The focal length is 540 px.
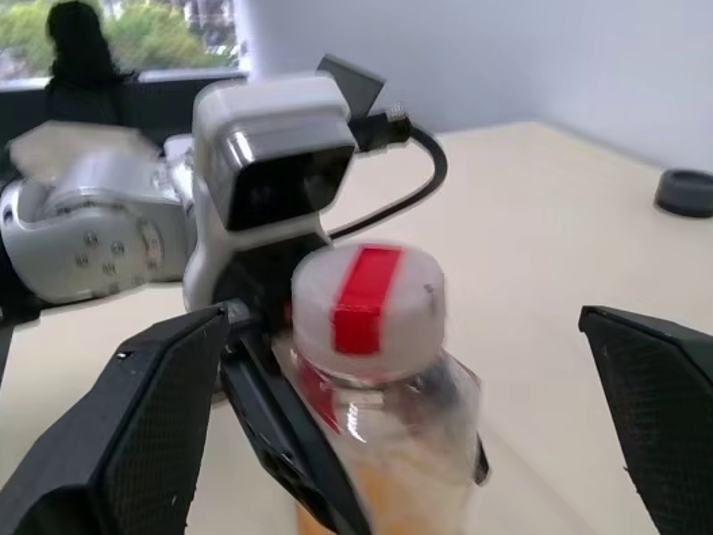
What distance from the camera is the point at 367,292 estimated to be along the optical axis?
0.434ft

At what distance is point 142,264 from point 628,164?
676 mm

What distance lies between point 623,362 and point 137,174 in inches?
9.04

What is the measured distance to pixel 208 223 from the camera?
0.19m

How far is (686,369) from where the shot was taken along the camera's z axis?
7.3 cm

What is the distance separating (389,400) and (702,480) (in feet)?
0.24

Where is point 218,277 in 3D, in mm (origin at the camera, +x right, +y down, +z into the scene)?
(-53, 4, 205)

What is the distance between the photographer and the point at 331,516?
0.436ft

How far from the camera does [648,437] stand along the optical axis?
8.1cm

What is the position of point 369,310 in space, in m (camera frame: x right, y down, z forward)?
(0.003, 0.010, 0.127)

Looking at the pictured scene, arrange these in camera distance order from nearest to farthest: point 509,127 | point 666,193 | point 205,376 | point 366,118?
point 205,376 < point 366,118 < point 666,193 < point 509,127

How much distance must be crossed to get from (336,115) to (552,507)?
22.6 centimetres

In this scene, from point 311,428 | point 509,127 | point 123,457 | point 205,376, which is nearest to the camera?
point 123,457

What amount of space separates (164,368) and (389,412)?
74 millimetres

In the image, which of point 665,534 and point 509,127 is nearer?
point 665,534

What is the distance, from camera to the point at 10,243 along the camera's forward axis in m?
0.23

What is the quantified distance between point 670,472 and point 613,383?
0.02 m

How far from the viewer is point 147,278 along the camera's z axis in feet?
0.86

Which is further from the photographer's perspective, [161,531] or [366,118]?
[366,118]

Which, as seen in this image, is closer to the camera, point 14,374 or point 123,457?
point 123,457

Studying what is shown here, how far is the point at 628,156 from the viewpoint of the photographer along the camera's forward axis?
29.72 inches

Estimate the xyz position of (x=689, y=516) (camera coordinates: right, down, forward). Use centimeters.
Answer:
(4.5, 3.4, 7.2)

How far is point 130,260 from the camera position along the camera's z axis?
0.822 ft
